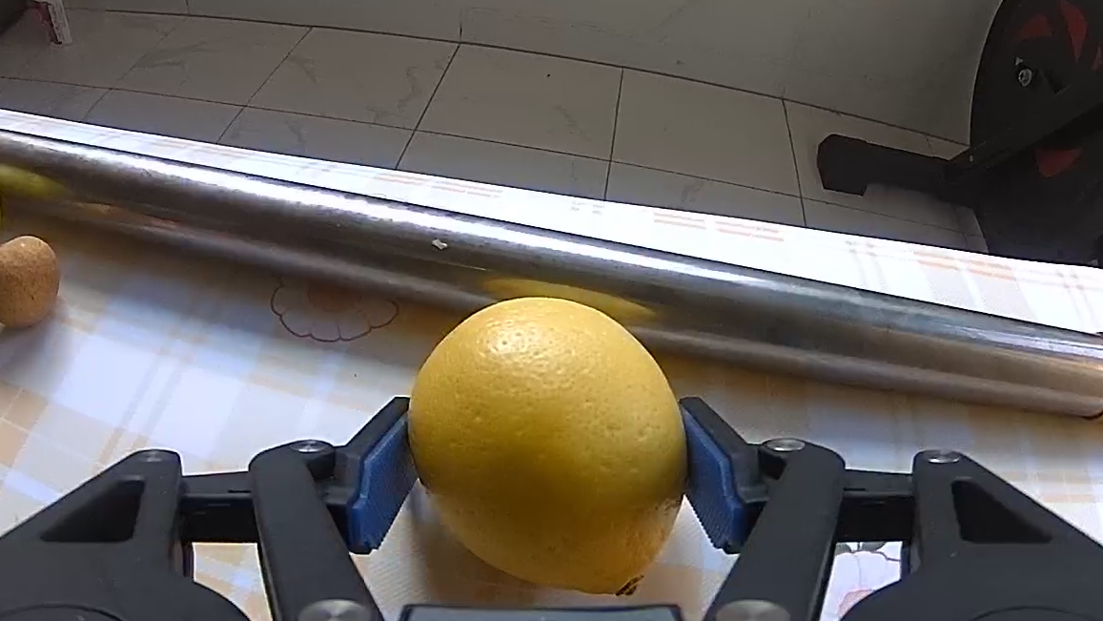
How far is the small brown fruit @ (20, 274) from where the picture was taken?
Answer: 16.9 cm
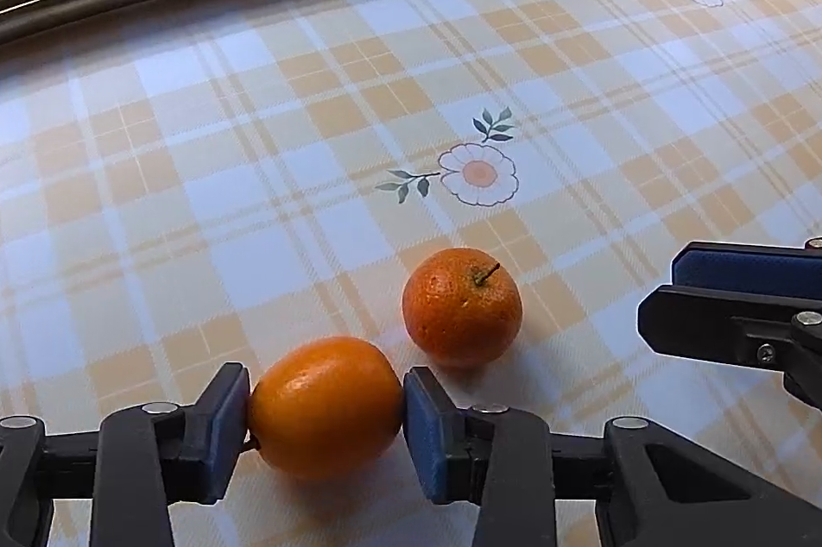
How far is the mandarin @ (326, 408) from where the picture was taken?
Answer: 13.2 cm
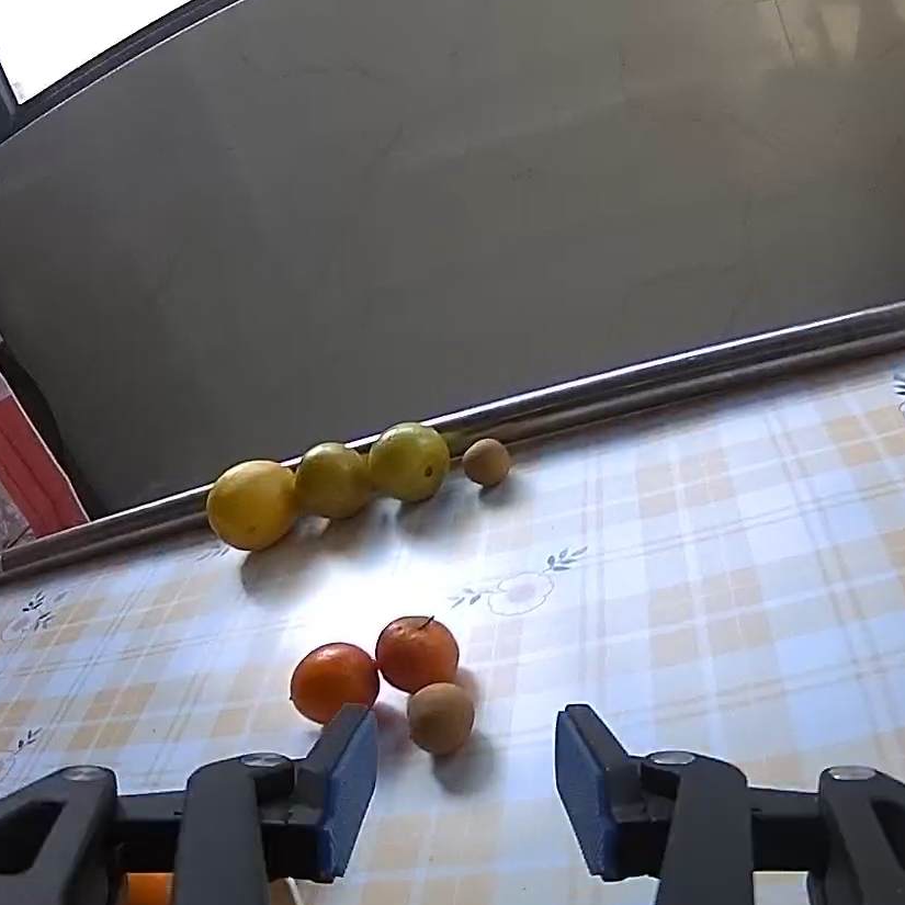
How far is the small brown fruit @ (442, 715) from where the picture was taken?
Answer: 30.5 cm
